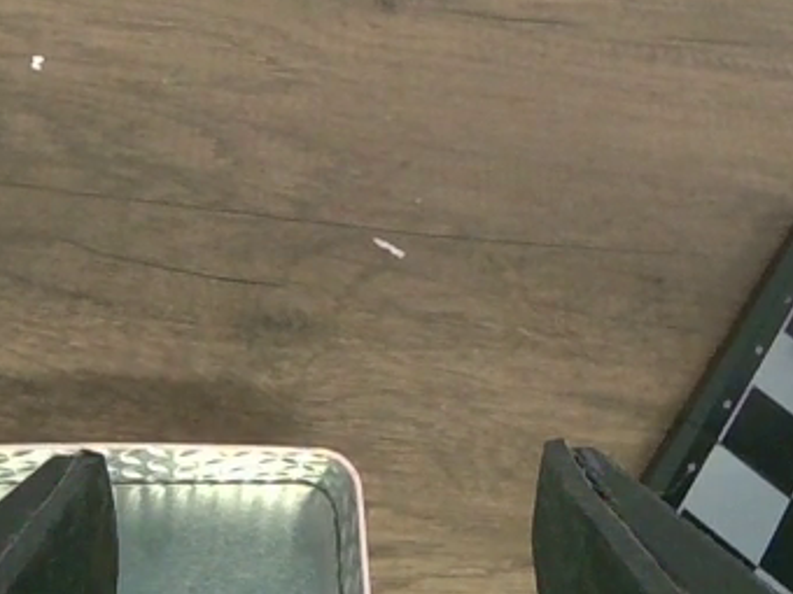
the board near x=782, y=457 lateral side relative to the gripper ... Right
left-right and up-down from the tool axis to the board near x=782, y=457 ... 180 mm to the right, 179 mm down
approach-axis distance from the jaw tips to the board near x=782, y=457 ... 204 mm
